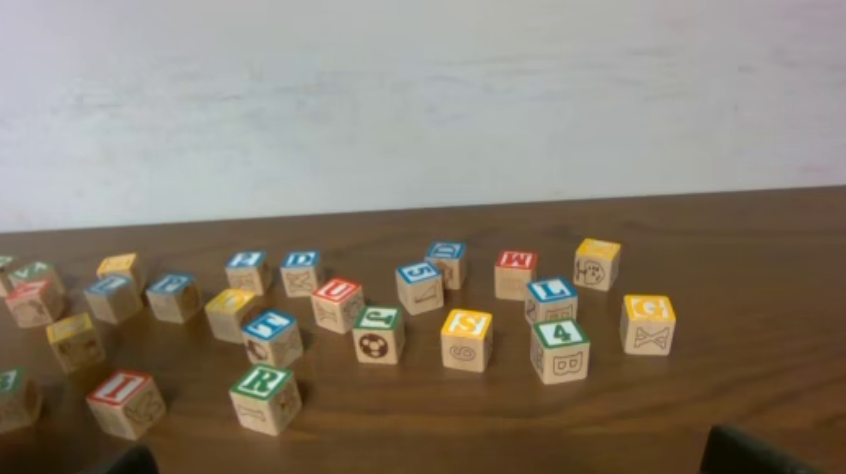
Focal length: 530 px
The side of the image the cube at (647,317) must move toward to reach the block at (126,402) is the left.
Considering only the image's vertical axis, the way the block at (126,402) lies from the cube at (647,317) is down.
